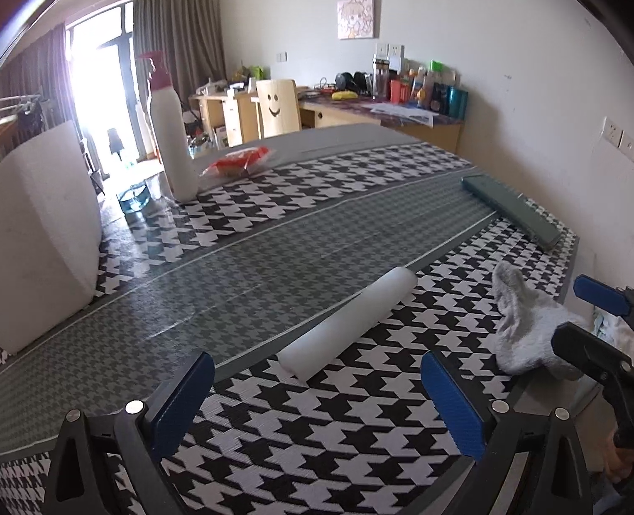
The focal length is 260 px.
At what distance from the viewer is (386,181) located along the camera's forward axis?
317 mm

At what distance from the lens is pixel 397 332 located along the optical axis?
0.508 ft

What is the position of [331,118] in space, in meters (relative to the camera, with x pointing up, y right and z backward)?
(0.508, 0.050, -0.831)

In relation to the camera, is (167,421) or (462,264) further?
(462,264)

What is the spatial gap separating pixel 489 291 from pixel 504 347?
59mm

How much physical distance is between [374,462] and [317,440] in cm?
3.3

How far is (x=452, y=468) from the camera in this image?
8.6cm

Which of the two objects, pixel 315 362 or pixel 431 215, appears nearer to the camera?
pixel 315 362

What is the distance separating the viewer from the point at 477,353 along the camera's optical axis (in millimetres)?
139

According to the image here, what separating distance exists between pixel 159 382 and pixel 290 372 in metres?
0.086

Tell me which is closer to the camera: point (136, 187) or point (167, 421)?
point (167, 421)

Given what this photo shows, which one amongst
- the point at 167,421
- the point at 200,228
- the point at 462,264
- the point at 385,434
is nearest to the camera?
the point at 167,421

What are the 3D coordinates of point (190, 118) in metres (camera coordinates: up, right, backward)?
(1.652, -1.461, -2.409)

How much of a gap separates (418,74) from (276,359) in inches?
50.61

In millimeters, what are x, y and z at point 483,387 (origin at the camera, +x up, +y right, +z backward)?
(-79, 106, -120)

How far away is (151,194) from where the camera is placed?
31.8 cm

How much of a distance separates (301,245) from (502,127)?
1.099 m

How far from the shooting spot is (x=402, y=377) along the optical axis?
0.433 feet

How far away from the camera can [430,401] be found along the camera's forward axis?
119 mm

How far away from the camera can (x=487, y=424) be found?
53 millimetres

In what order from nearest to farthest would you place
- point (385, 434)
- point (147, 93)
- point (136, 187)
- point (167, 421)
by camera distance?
1. point (167, 421)
2. point (385, 434)
3. point (136, 187)
4. point (147, 93)

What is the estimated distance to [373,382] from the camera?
0.130 metres
